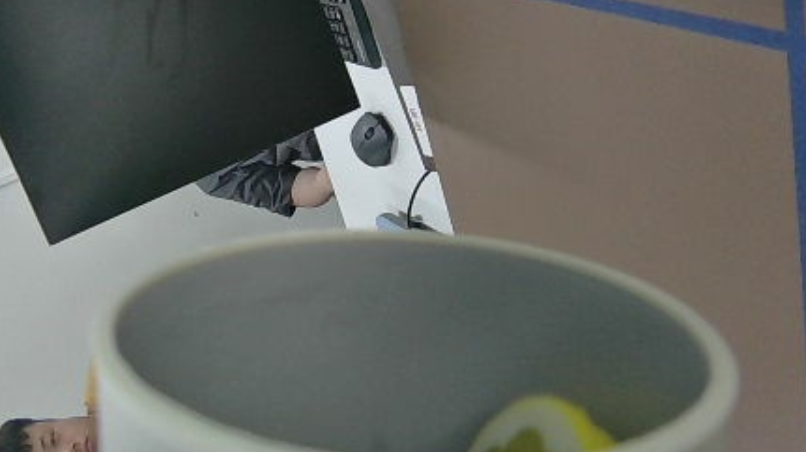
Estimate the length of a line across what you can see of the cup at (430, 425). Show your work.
True size ≈ 7.3 cm
Edges: (101, 425), (724, 425)
Size in pixels = 724 - 101 = 623 px
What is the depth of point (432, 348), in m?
0.151
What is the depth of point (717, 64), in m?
0.428
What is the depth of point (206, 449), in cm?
8.6
